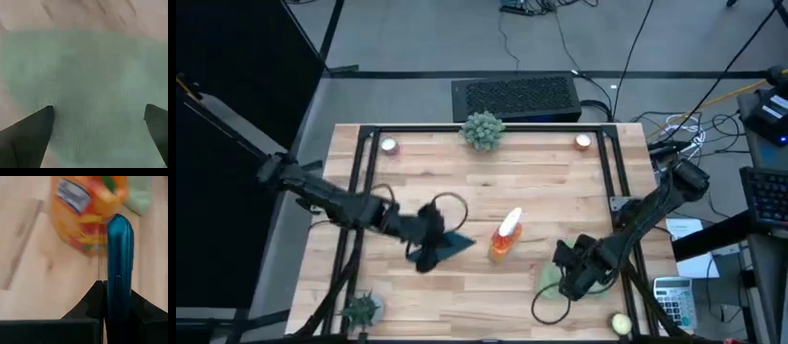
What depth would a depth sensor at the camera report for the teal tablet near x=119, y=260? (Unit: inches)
2.3 inches

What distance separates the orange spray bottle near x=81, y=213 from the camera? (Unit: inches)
8.6 inches

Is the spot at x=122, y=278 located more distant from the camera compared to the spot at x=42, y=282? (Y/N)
N

